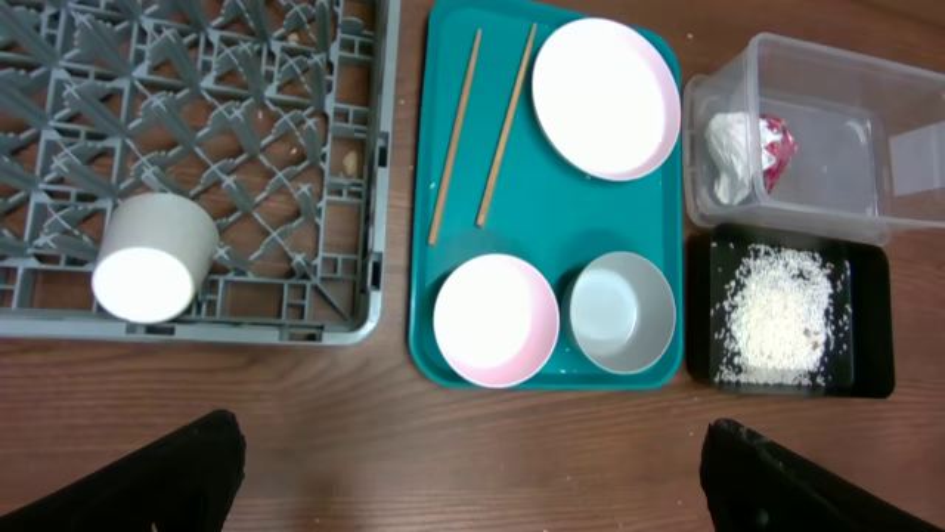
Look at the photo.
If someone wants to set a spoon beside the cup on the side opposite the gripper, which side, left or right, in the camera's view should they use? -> left
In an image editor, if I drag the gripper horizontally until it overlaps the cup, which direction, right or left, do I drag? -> left
